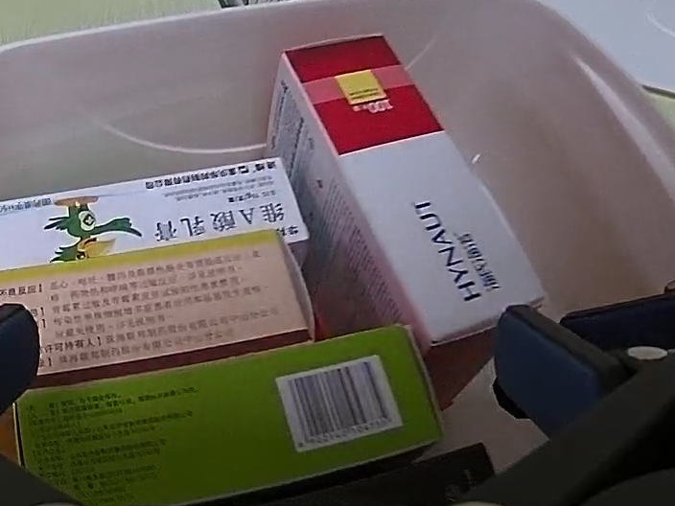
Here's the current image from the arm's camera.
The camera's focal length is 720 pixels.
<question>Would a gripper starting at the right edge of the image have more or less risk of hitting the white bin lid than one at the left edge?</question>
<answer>more</answer>
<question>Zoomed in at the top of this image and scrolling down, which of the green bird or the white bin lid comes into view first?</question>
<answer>the white bin lid</answer>
